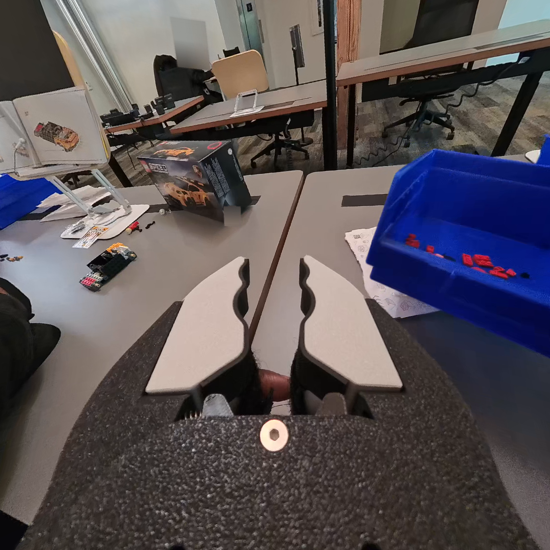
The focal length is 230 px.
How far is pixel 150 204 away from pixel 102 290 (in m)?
0.361

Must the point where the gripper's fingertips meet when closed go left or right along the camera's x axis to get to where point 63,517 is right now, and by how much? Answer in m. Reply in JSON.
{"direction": "left", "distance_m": 0.039}

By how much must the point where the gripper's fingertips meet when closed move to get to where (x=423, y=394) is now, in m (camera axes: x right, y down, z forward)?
(0.040, 0.040, -0.083)

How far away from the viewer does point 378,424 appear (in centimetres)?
5.1

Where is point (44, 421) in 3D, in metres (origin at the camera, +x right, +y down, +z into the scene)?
(-0.287, 0.182, 0.287)

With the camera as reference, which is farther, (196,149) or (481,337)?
(196,149)

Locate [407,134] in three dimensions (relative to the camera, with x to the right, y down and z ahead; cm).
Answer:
(135.6, -143.8, 236.6)

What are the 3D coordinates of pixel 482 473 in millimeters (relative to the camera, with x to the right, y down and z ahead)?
(42, 40, 47)

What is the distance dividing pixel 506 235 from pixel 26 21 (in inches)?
34.11

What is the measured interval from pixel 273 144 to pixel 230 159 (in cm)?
241.7

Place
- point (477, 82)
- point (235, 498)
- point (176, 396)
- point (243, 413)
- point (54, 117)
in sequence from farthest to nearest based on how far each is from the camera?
point (477, 82) → point (54, 117) → point (243, 413) → point (176, 396) → point (235, 498)

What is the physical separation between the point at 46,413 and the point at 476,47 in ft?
6.979

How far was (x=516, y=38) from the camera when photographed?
1.179m

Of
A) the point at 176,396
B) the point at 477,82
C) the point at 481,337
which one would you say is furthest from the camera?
the point at 477,82

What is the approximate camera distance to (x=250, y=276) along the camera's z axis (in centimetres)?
40.0

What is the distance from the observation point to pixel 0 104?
1.604 feet

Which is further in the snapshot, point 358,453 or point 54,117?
point 54,117

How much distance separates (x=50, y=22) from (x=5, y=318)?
6.122 metres

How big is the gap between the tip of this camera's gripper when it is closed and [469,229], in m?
0.326

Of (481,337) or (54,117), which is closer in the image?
(481,337)

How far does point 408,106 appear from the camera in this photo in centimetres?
318.7

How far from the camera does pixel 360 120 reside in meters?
3.162

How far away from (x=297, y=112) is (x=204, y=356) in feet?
6.002

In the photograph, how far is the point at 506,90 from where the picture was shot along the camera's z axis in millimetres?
2888

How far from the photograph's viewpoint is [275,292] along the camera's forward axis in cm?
37.5

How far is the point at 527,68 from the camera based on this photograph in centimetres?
115.9

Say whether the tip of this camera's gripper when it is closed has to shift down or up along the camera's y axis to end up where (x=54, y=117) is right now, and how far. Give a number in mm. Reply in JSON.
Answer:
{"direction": "up", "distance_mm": 318}
